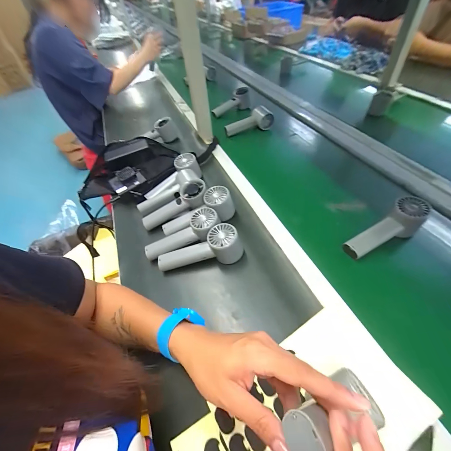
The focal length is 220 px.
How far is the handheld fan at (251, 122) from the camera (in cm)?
69.7
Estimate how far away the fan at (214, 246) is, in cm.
41.2
